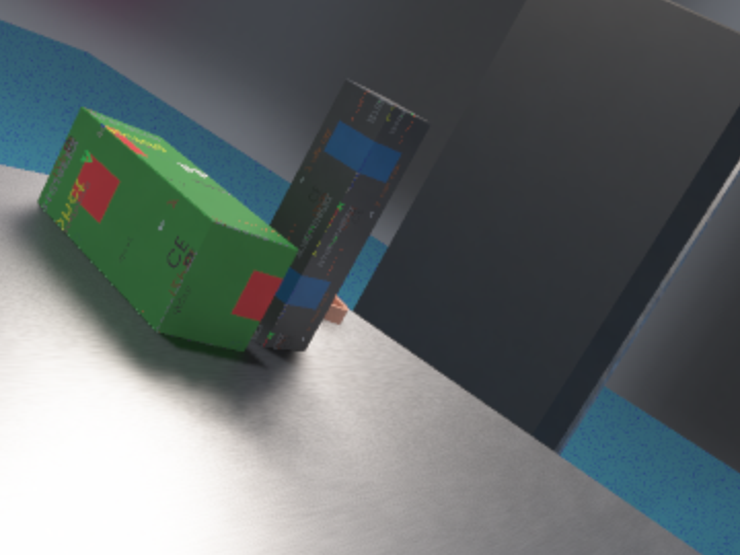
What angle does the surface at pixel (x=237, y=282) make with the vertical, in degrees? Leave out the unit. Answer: 0
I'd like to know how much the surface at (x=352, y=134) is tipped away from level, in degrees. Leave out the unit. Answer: 90
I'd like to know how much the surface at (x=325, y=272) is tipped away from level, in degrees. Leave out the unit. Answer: 90
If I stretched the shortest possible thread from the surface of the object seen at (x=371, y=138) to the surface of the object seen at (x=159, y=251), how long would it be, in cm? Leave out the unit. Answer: 1.9
